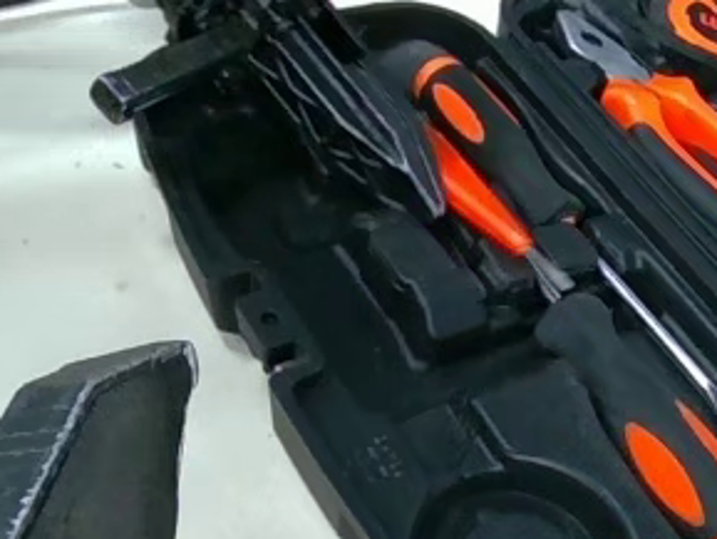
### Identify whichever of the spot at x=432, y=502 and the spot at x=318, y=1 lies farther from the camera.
spot at x=318, y=1

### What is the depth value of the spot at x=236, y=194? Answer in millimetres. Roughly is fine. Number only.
311

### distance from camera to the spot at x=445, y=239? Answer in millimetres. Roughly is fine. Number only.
300

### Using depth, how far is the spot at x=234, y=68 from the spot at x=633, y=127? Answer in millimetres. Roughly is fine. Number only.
138

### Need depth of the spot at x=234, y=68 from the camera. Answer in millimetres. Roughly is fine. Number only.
306

